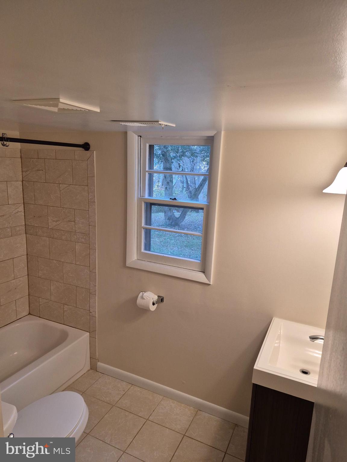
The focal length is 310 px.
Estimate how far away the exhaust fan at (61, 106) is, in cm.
141.3
